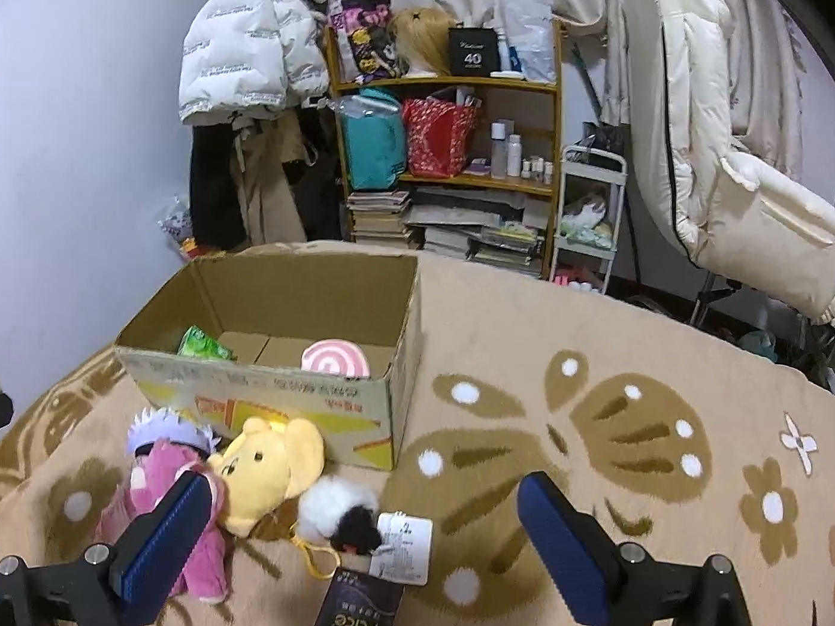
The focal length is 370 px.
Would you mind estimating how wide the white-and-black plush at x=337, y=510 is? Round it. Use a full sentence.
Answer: For the white-and-black plush at x=337, y=510, the width is 5 cm.
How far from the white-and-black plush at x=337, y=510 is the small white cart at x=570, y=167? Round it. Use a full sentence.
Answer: The 3D distance between the small white cart at x=570, y=167 and the white-and-black plush at x=337, y=510 comes to 104 cm.
